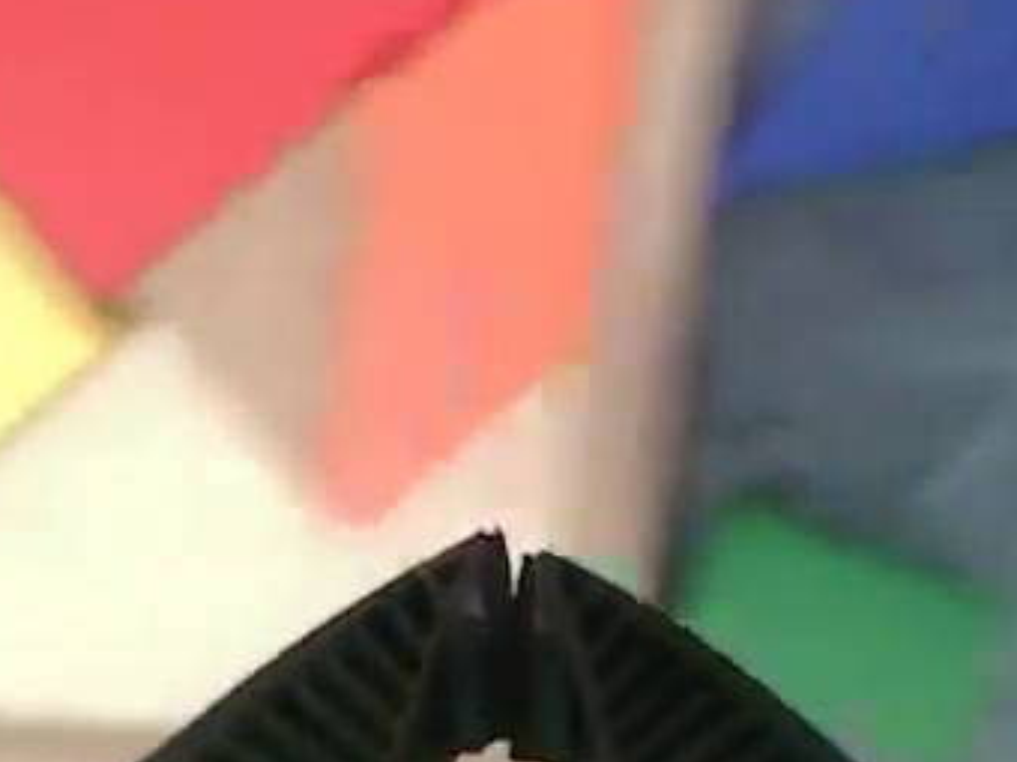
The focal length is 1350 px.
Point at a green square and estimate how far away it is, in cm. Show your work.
Position in the image: (847, 635)
Edge pixels: (688, 559), (982, 706)
Apparent size = √((982 - 688)² + (706 - 559)²) = 329 px
Real size ≈ 4.1 cm
Depth = focal length × real size / apparent size = 1350 × 4.1 / 329 = 16.8 cm
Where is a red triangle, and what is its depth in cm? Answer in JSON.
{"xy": [127, 19], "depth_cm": 15.4}
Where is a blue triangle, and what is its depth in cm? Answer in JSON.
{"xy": [976, 19], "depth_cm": 15.0}
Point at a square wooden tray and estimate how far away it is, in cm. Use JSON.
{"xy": [707, 100], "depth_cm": 15.7}
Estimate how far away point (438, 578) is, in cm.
11.9
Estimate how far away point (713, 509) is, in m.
0.16
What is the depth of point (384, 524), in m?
0.16
